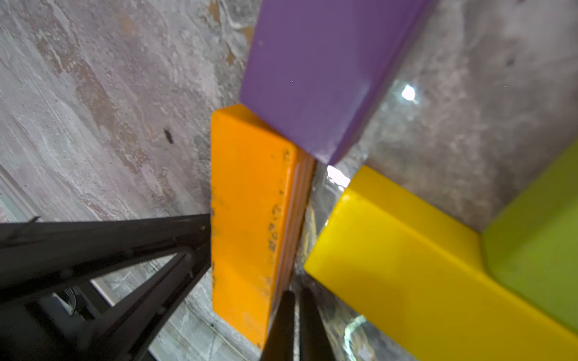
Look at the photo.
Query: Find the depth of the surface at column 178, row 50. (Unit: centimeters) Digits only.
Result: 8.4
Query: What's the depth to the surface at column 125, row 37 in centimeters? Digits only.
Result: 9.6
Query: Check: the surface at column 15, row 212 nearer than 20 centimeters to camera?
Result: no
Query: What's the as-the-crow-flies distance from the surface at column 125, row 37 to the surface at column 178, row 50 in centimeters? Digits only.
Result: 3.1
Query: Taking depth into account, what's the distance between the surface at column 78, row 137 and the surface at column 293, row 240 in centimeters? Digits only.
Result: 15.7
Query: what depth is the surface at column 78, row 137 at
(Unit: centimeters) Digits only.
Result: 15.4
Query: How far away from the viewer does the surface at column 293, row 240 sit in centimeters? Digits only.
Result: 8.2
